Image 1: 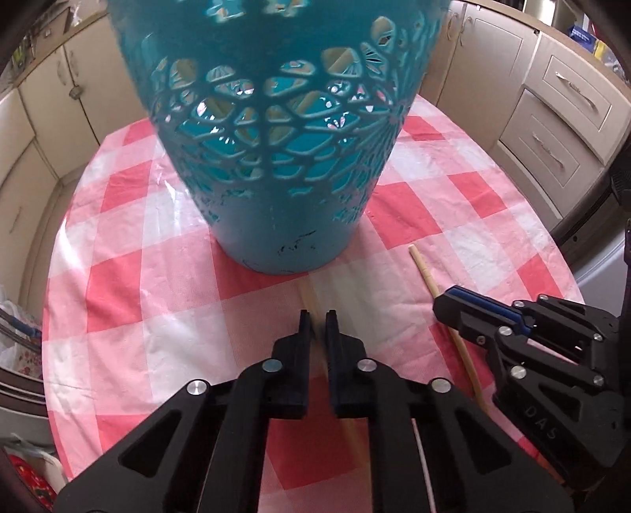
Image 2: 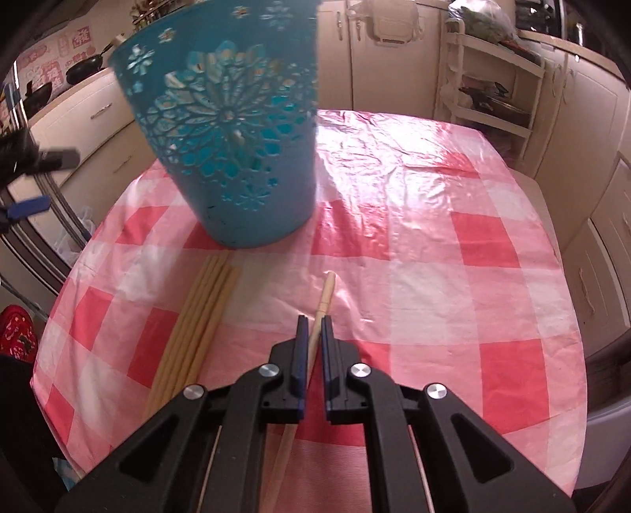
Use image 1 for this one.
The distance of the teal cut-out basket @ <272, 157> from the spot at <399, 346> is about 5 in.
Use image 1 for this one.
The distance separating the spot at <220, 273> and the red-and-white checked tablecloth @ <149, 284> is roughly 2 in.
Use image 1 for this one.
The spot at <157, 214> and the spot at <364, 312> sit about 6 in from each other.
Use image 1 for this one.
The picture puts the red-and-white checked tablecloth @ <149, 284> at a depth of 5 in.
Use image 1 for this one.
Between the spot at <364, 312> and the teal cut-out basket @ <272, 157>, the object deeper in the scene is the spot at <364, 312>.
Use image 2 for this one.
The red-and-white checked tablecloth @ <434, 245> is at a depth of 6 in.
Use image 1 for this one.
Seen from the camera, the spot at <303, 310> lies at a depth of 5 in.
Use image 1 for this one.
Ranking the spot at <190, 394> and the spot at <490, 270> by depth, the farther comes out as the spot at <490, 270>.
